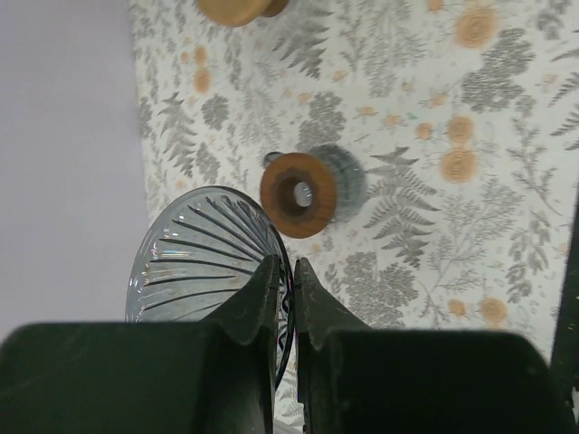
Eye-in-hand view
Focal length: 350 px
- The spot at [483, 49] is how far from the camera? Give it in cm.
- 37.4 centimeters
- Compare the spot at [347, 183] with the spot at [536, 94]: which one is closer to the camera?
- the spot at [536, 94]
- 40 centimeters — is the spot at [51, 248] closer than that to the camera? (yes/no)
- no
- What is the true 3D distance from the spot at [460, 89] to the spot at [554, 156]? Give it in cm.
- 12.0 centimeters
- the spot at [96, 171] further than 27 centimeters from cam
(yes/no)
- yes
